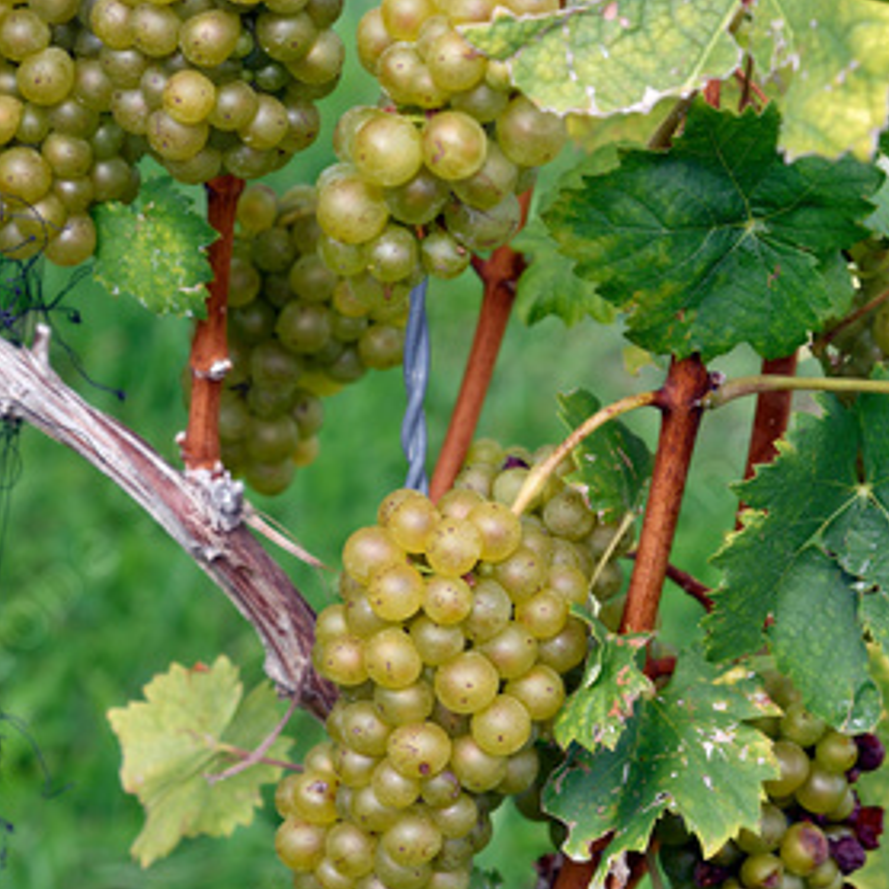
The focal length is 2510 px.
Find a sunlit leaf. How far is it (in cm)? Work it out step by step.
Pixel: (193, 753)
Edges: (148, 865), (225, 657)
Size in pixels = sqrt((225 - 148)^2 + (865 - 657)^2) = 222 px
True size ≈ 6.3 cm
Depth = focal length * true size / size in pixels = 2510 * 6.3 / 222 = 71.2 cm
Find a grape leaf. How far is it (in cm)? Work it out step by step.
Pixel: (717, 235)
Edges: (554, 238), (861, 235)
Size in pixels = sqrt((861 - 554)^2 + (238 - 235)^2) = 307 px
True size ≈ 7.1 cm
Depth = focal length * true size / size in pixels = 2510 * 7.1 / 307 = 58.0 cm
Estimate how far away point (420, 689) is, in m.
0.579
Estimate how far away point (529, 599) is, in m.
0.587
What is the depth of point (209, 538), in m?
0.646
